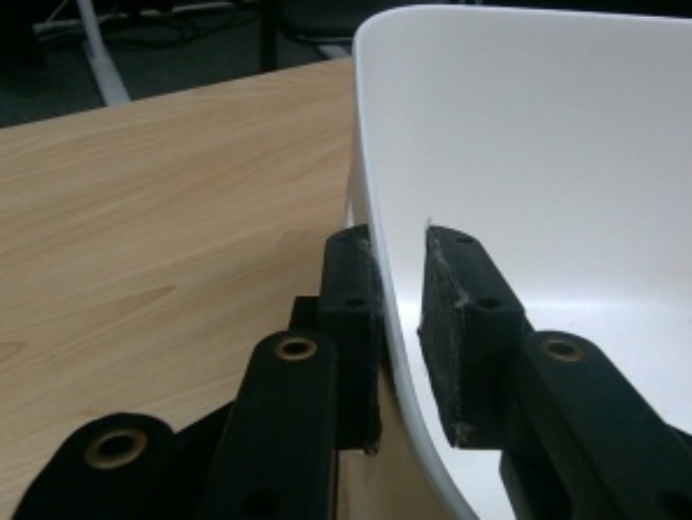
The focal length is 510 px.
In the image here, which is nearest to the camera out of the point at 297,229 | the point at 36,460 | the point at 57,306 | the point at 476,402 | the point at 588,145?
the point at 476,402

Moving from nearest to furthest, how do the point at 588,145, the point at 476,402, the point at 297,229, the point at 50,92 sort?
1. the point at 476,402
2. the point at 588,145
3. the point at 297,229
4. the point at 50,92

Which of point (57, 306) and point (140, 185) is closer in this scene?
point (57, 306)

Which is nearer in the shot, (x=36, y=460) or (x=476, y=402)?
(x=476, y=402)

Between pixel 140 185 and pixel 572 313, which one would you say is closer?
pixel 572 313

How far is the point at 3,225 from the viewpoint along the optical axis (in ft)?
0.964

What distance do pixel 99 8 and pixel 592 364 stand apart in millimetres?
2228

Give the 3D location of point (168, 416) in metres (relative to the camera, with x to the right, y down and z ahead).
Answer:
(-0.076, 0.067, 0.219)

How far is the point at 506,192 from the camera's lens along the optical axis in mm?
236

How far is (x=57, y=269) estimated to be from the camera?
0.272 meters

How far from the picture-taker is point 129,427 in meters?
0.062

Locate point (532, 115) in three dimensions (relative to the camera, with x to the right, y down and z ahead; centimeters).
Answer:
(8.1, -6.3, 21.7)

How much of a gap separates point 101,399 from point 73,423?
0.045ft

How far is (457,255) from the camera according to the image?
9.2cm

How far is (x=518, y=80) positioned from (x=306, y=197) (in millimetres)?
157

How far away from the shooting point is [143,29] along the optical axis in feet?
6.139

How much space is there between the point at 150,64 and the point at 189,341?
169.8 cm

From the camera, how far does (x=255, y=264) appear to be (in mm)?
284

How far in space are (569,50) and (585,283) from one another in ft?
0.392

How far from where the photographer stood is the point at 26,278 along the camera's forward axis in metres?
0.267

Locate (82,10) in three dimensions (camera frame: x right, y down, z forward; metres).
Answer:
(-0.797, -0.756, 1.524)

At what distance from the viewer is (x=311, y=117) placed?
39.5 cm

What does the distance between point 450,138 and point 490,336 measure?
6.16 inches
